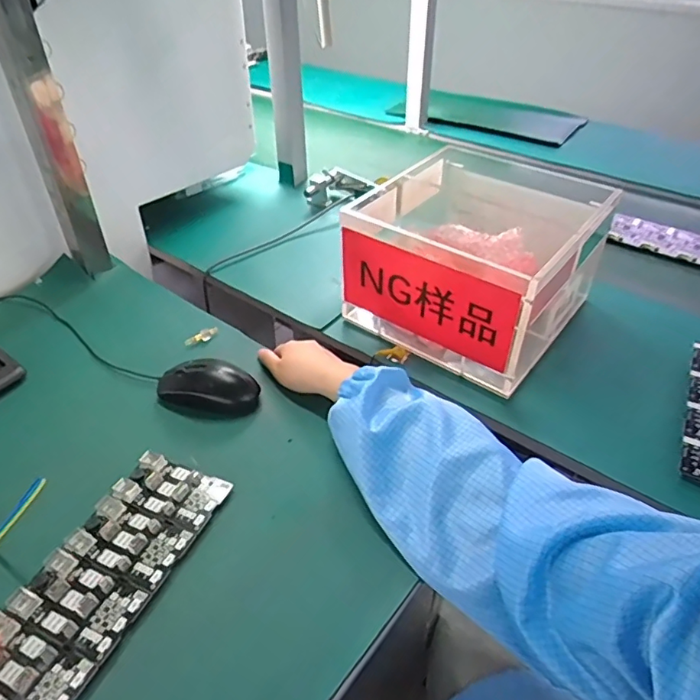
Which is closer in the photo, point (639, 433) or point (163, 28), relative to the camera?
point (639, 433)

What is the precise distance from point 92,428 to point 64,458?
0.04 meters

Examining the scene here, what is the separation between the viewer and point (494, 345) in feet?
1.99

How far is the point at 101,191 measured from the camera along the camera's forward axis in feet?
3.03

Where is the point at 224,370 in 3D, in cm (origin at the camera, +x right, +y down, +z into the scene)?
(-13.9, 2.2, 59.8)

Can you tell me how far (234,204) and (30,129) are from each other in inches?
16.55

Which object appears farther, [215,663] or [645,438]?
[645,438]

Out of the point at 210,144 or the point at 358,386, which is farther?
the point at 210,144

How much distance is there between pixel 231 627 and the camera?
17.03 inches

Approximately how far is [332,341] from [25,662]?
1.523 feet

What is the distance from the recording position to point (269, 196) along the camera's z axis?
1.05m

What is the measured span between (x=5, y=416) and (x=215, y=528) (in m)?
0.27

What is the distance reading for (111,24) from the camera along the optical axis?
762mm

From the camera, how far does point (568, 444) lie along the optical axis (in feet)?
1.89

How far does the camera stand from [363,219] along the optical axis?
62.9 centimetres

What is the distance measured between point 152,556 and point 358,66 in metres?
1.31

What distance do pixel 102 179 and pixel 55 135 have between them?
0.25 meters

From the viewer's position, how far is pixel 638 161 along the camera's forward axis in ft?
3.38

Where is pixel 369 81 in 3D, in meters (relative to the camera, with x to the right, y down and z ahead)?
(0.050, -0.682, 1.377)

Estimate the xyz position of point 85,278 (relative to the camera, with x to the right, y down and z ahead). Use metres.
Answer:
(-0.373, -0.101, 0.762)

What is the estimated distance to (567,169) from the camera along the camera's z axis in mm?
1175

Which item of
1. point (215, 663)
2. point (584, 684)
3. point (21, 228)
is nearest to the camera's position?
point (584, 684)

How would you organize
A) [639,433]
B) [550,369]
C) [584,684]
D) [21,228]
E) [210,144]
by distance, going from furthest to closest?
[210,144], [21,228], [550,369], [639,433], [584,684]
